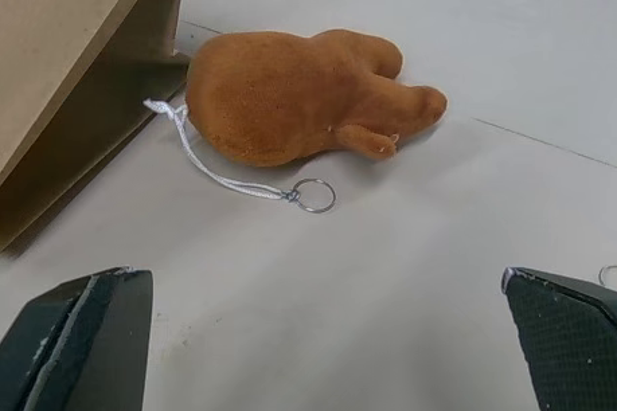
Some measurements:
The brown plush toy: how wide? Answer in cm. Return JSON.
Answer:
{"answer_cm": 4.7}
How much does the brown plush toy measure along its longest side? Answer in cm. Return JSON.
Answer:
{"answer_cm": 11.2}
